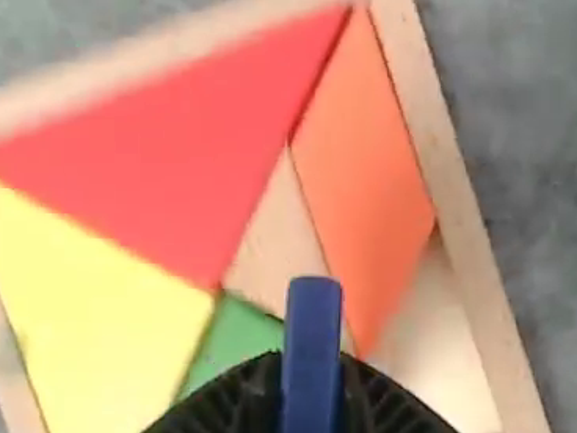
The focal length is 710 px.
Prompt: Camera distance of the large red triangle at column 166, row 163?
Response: 0.161 m from the camera.

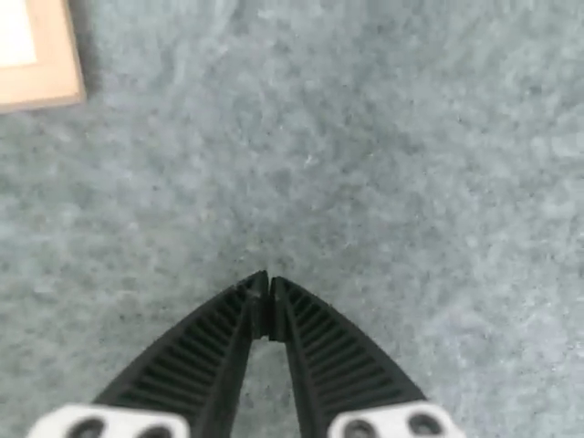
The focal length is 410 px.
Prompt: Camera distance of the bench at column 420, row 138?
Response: 0.144 m from the camera.

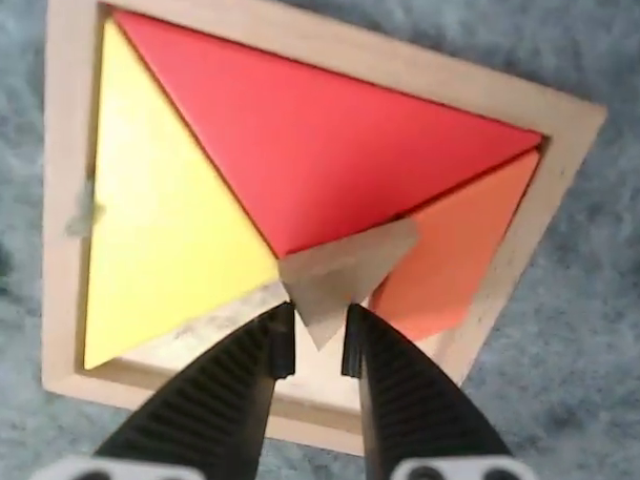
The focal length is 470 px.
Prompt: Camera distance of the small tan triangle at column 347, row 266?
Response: 0.114 m from the camera.

